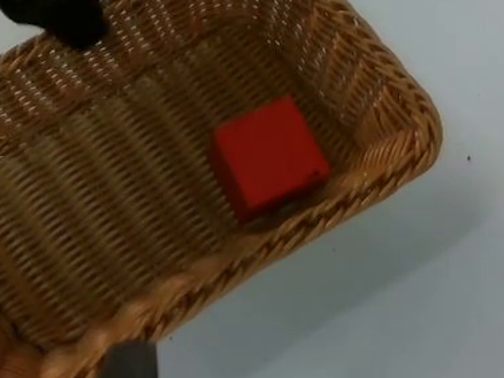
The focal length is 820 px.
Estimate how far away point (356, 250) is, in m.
0.489
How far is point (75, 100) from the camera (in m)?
0.514
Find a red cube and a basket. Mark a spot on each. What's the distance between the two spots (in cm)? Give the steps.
Red cube: pixel (269, 159), depth ≈ 44.3 cm
Basket: pixel (51, 218), depth ≈ 48.9 cm
Offset across the image ≈ 12.8 cm
Depth offset = 48.9 − 44.3 = 4.6 cm
Distance = √(offset across the image² + depth offset²) = √(12.8² + 4.6²) = 13.6 cm
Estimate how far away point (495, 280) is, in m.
0.479
